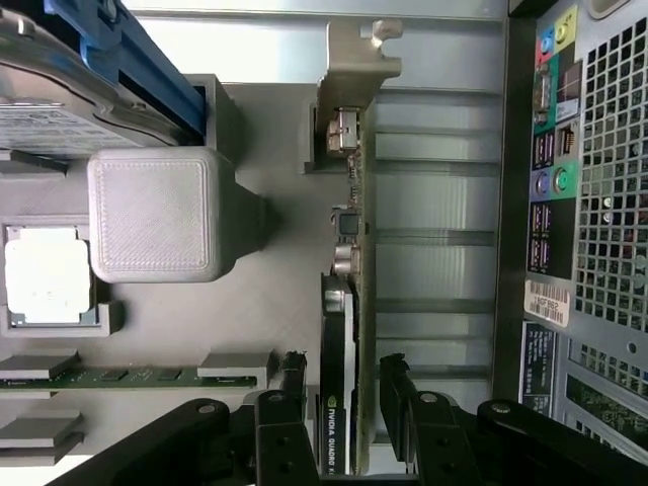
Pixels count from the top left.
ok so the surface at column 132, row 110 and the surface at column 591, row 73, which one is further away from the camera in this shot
The surface at column 591, row 73 is more distant.
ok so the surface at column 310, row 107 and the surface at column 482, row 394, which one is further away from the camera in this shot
The surface at column 482, row 394 is more distant.
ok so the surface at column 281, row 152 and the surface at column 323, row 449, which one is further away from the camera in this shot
The surface at column 281, row 152 is more distant.
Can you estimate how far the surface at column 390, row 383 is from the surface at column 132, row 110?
About 125 millimetres, straight-line.
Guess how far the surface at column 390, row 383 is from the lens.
Somewhere near 132 millimetres.
